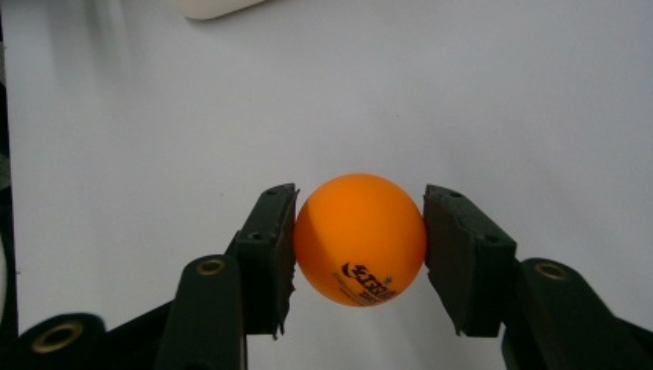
Q: Give your best guess for how wide the orange ball seen at <359, 225> is. Measure in m. Number only.
A: 0.04
Q: i need the depth for the orange ball seen at <359, 225>
Measure in m. Number only.
A: 0.08
